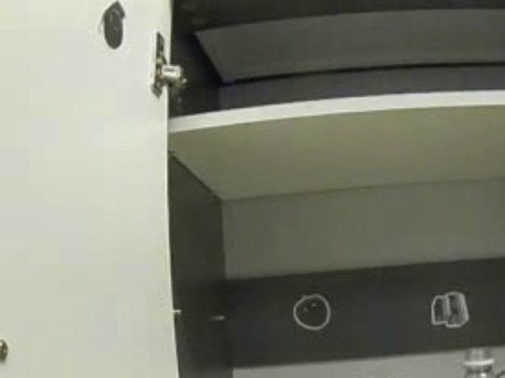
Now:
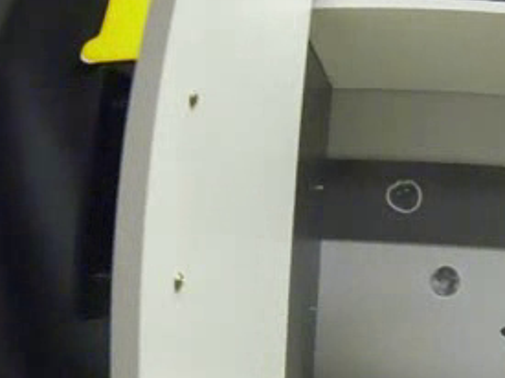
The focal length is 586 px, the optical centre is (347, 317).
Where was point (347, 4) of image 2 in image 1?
[213, 122]
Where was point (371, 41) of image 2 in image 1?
[252, 145]
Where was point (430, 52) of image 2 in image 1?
[313, 154]
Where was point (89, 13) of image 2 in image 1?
out of view
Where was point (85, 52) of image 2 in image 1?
out of view
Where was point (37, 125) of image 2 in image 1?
out of view
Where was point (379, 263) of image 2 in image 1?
out of view
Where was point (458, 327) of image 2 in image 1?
out of view
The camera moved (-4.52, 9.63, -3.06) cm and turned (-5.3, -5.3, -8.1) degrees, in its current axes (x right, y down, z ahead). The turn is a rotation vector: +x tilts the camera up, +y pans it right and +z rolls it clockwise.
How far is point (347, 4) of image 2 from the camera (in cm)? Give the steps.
Same point in image 1: (213, 122)
Lens distortion: too large to triangulate
Depth ~ 50.5 cm
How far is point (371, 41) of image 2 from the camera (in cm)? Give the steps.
Same point in image 1: (252, 145)
Lens distortion: too large to triangulate
Depth ~ 58.2 cm
